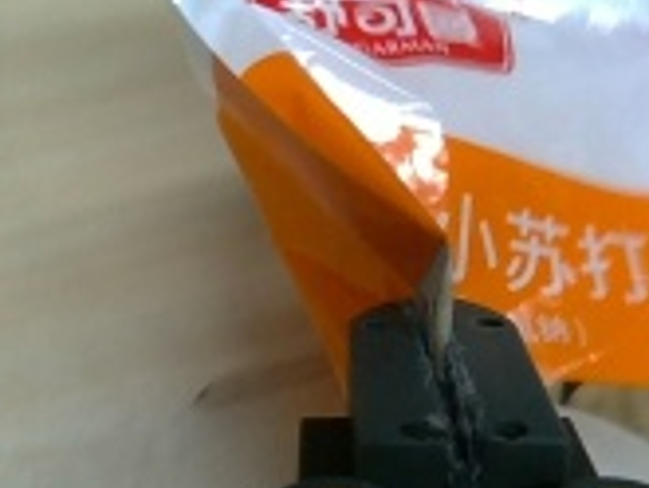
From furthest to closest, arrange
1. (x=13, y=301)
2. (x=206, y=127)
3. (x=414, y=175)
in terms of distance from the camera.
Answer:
1. (x=206, y=127)
2. (x=13, y=301)
3. (x=414, y=175)

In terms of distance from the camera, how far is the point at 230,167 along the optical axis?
0.179 metres

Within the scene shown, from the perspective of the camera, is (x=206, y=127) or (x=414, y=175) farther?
(x=206, y=127)

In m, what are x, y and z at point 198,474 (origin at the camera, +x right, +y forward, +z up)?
(-0.021, 0.142, -0.039)

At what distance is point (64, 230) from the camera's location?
16.8 centimetres

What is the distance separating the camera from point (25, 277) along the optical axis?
0.161 meters

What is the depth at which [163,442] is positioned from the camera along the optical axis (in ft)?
0.474

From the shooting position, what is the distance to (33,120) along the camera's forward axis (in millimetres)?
182

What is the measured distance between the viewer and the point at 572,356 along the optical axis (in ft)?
0.418

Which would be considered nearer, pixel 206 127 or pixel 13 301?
pixel 13 301

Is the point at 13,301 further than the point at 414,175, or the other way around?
the point at 13,301

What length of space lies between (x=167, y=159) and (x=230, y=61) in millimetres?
59

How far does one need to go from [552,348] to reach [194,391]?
0.063 m

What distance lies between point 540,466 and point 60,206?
121 millimetres

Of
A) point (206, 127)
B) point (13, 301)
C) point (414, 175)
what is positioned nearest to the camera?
point (414, 175)

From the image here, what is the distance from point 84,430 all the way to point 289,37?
73 millimetres

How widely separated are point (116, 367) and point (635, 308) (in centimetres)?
8.9

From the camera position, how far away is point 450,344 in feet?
0.322

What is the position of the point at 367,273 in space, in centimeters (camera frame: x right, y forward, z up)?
(0.6, 12.6, -0.4)

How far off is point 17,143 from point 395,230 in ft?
0.311

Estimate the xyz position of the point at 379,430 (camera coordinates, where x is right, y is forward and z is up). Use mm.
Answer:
(5, 80, -18)

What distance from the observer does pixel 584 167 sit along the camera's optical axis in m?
0.143

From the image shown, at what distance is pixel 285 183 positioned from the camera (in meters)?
0.127
